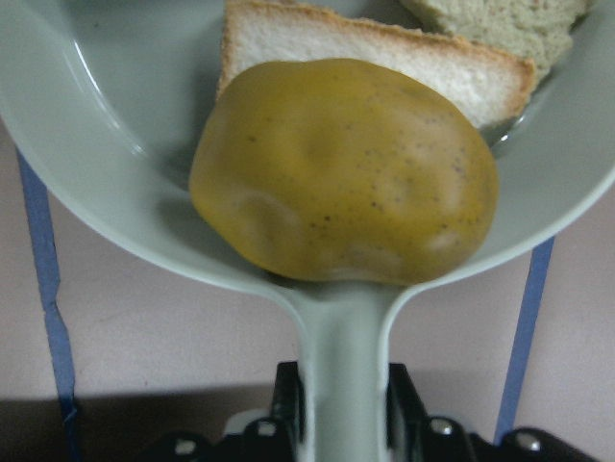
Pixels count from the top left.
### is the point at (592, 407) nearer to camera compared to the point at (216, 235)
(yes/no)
no

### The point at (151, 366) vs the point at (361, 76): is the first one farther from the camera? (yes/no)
yes

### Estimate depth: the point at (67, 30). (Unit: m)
The depth is 0.161 meters.

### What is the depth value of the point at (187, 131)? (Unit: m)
0.176 meters from the camera.

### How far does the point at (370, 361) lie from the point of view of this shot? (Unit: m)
The depth is 0.133 meters.

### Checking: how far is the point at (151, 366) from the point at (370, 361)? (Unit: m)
Estimated: 0.141 meters.

